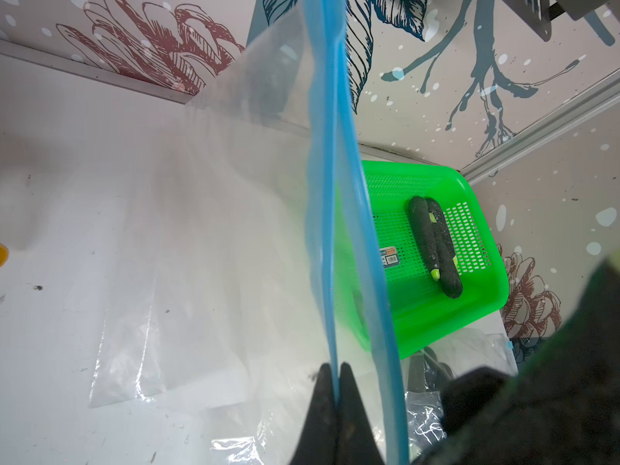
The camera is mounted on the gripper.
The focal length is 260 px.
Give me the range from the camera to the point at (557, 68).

Maybe 44.3 cm.

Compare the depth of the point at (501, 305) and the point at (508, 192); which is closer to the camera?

It's the point at (501, 305).

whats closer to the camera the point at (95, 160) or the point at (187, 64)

The point at (95, 160) sits closer.

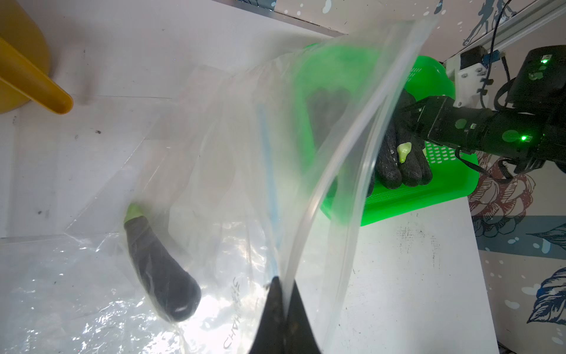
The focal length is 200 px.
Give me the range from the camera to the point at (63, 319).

Maybe 22.9 cm.

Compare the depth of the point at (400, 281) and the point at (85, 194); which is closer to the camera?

It's the point at (85, 194).

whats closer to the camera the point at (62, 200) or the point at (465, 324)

The point at (62, 200) sits closer.

